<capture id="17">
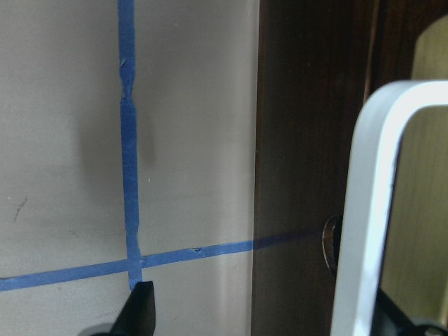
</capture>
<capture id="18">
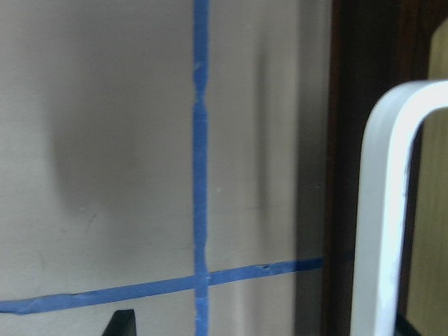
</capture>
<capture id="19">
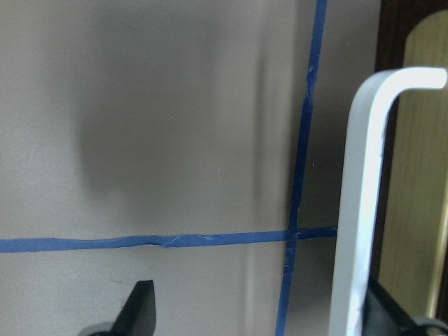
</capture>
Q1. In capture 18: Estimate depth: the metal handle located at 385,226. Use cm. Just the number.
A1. 14.8

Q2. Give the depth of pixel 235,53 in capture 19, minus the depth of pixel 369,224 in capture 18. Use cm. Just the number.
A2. 9.9

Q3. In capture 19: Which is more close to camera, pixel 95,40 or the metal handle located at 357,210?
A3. metal handle located at 357,210

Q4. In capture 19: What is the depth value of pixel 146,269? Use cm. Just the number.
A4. 26.5

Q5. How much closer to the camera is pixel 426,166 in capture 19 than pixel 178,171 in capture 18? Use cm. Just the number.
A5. 7.9

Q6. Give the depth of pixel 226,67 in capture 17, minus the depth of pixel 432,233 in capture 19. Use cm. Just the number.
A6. 6.7

